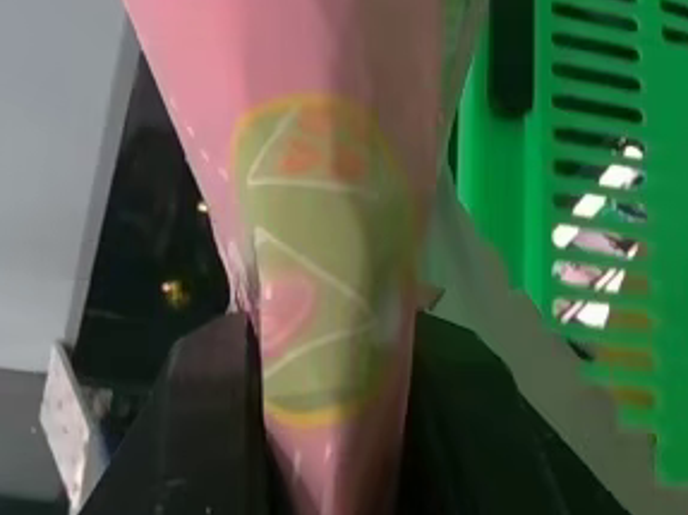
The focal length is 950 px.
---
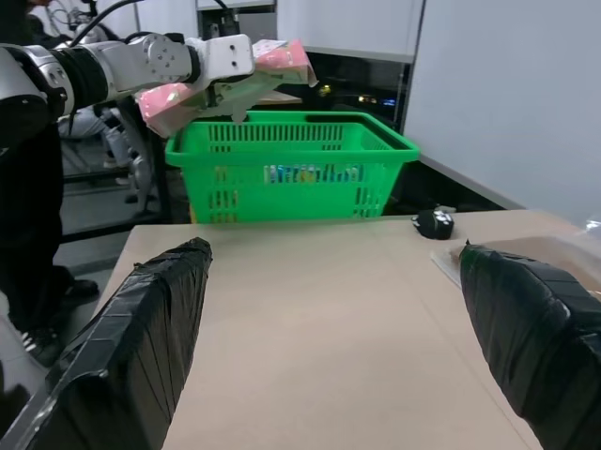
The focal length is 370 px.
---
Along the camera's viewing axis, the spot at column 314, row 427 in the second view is 30.1 cm out.
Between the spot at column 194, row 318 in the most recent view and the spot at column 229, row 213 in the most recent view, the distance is 53.5 cm.
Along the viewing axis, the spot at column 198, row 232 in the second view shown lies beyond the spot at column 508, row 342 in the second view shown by 51.2 cm.
